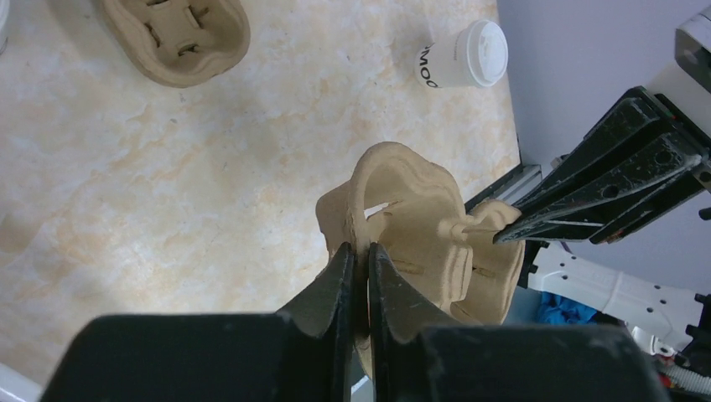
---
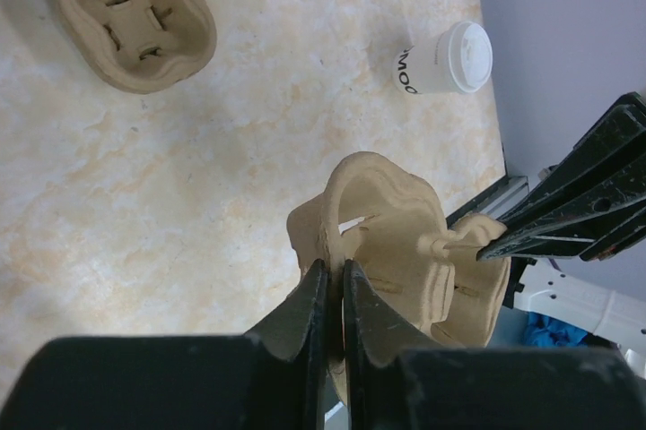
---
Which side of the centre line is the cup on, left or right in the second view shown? right
